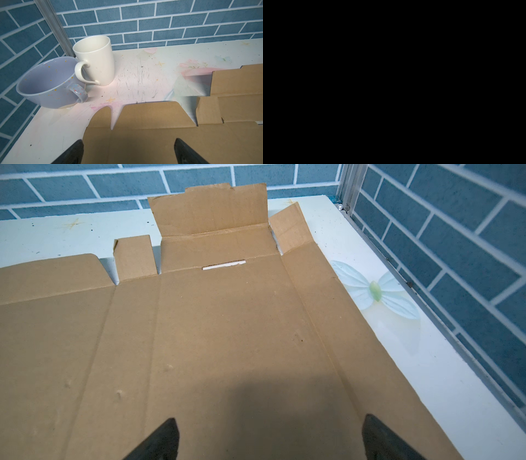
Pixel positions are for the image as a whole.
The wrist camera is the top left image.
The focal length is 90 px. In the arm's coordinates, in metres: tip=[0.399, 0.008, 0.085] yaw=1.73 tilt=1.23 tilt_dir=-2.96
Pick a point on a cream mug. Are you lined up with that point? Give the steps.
Cream mug: at (96, 59)
Spot straight below the gripper: (130, 158)
Error right in the picture: about -0.062 m
Error up in the picture: about 0.147 m
Picture right, in the arm's axes = (cos(yaw), sin(yaw)) = (cos(1.73), sin(1.73)) = (-0.159, 0.987)
Picture up, in the arm's axes = (-sin(yaw), cos(yaw)) = (-0.987, -0.159)
Move = error right * picture right + error up * picture up = -0.062 * (-0.159, 0.987) + 0.147 * (-0.987, -0.159) = (-0.135, -0.085) m
New position = tip + move = (0.399, 0.008) + (-0.135, -0.085) = (0.264, -0.077) m
Distance to move = sqrt((-0.135)^2 + (-0.085)^2) = 0.160 m
Lined up (within 0.02 m)? 0.160 >= 0.02, so no
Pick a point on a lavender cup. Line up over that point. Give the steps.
Lavender cup: at (47, 81)
Spot straight below the gripper: (130, 158)
Error right in the picture: about -0.202 m
Error up in the picture: about 0.148 m
Picture right, in the arm's axes = (cos(yaw), sin(yaw)) = (cos(1.73), sin(1.73)) = (-0.159, 0.987)
Picture up, in the arm's axes = (-sin(yaw), cos(yaw)) = (-0.987, -0.159)
Move = error right * picture right + error up * picture up = -0.202 * (-0.159, 0.987) + 0.148 * (-0.987, -0.159) = (-0.114, -0.223) m
New position = tip + move = (0.399, 0.008) + (-0.114, -0.223) = (0.285, -0.215) m
Distance to move = sqrt((-0.114)^2 + (-0.223)^2) = 0.250 m
Lined up already (within 0.02 m)? 0.250 >= 0.02, so no
